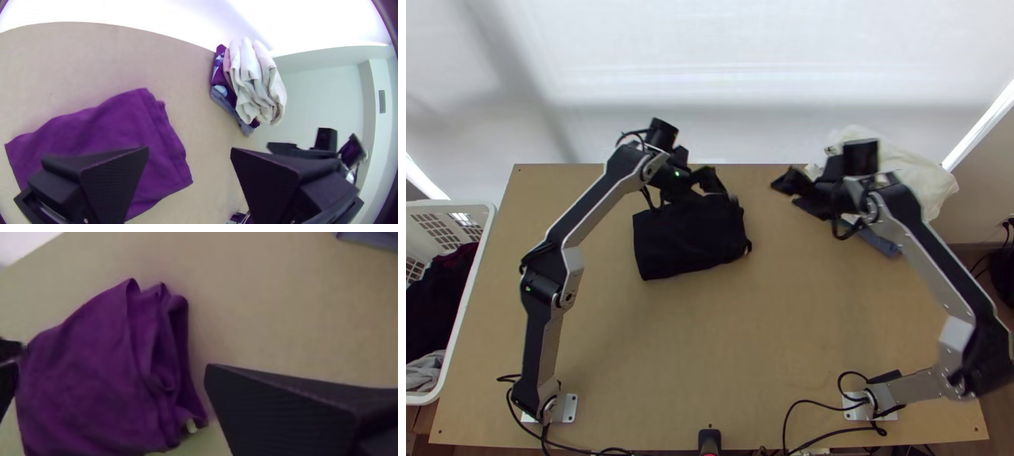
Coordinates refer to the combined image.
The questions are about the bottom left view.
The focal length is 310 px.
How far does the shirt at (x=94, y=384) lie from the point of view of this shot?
Roughly 314 millimetres
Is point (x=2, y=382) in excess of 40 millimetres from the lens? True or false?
True
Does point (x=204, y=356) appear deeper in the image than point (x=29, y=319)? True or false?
False
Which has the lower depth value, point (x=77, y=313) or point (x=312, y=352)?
Point (x=312, y=352)
